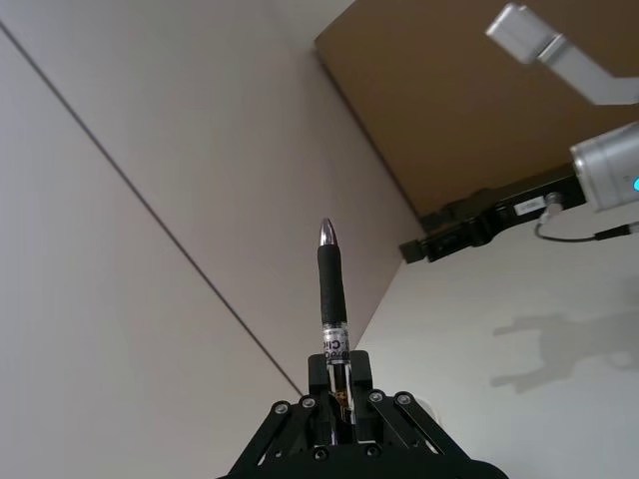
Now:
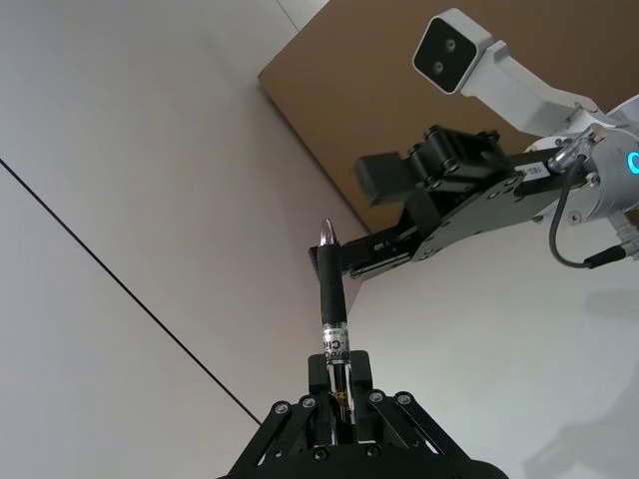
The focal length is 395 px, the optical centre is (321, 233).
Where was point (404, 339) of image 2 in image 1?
[445, 320]
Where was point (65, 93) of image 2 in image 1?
[128, 47]
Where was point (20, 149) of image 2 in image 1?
[86, 99]
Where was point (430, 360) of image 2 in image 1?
[473, 343]
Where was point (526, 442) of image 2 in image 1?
[575, 435]
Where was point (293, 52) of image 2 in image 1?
[352, 17]
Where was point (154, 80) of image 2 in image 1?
[212, 39]
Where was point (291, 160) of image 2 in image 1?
[341, 130]
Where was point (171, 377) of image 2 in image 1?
[214, 333]
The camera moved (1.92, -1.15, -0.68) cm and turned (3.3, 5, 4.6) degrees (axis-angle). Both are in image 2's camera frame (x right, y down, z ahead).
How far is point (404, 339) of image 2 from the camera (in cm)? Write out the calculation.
Match in image 1: (445, 320)
Lens distortion: small
With the camera's turn undone = (445, 320) rotated by (-3.3, -5, -4.6) degrees = (417, 333)
Parallax in x = 417 - 404 = 13 px
Pixels from centre = 417 - 321 = 96 px
Depth = (focal length · move right - pixels from centre · move ahead) / parallax = (395 · 1.92 - 96 · (-0.68)) / 13 = (758.4 - (-65.28)) / 13 = 823.68 / 13 = 63.4 cm
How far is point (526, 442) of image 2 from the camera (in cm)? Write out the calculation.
Match in image 1: (575, 435)
Lens distortion: small
With the camera's turn undone = (575, 435) rotated by (-3.3, -5, -4.6) degrees = (551, 433)
Parallax in x = 551 - 526 = 25 px
Pixels from centre = 551 - 321 = 230 px
Depth = (focal length · move right - pixels from centre · move ahead) / parallax = (395 · 1.92 - 230 · (-0.68)) / 25 = (758.4 - (-156.4)) / 25 = 914.8 / 25 = 36.6 cm
